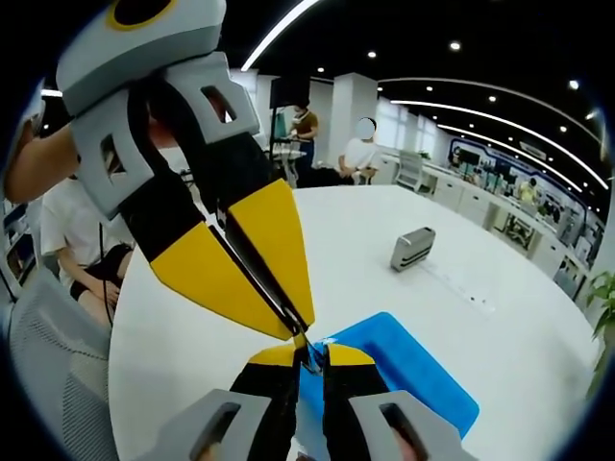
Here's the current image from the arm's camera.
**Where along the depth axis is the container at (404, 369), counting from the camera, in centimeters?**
17.7

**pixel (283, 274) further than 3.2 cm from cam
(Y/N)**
Y.

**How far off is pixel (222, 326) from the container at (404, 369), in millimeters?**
227

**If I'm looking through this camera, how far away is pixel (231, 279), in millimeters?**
53

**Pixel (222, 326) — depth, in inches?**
9.1

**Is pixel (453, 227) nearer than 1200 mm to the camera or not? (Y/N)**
Y.

